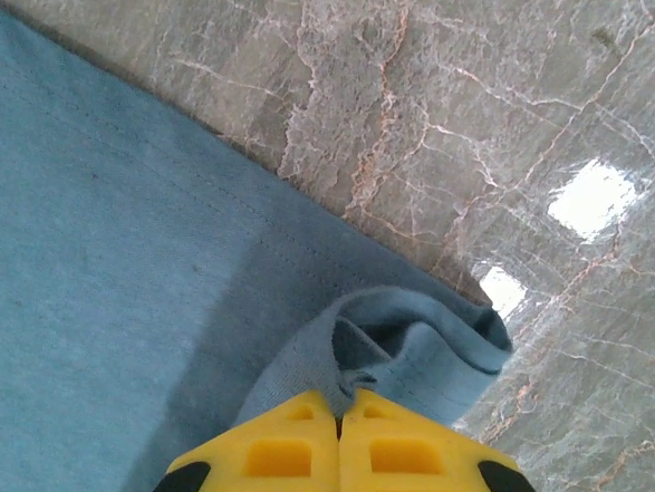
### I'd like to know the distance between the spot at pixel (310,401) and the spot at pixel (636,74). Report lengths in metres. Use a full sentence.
As the crow flies, the spot at pixel (310,401) to the spot at pixel (636,74) is 0.111 metres.

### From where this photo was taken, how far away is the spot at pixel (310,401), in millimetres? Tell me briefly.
The spot at pixel (310,401) sits 84 millimetres from the camera.

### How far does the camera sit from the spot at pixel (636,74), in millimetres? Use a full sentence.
Looking through the camera, the spot at pixel (636,74) is about 106 millimetres away.

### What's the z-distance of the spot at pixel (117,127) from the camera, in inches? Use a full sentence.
The camera is separated from the spot at pixel (117,127) by 4.8 inches.

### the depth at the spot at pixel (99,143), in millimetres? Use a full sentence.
The spot at pixel (99,143) appears at a camera distance of 124 millimetres.

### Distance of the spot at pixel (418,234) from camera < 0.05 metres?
no

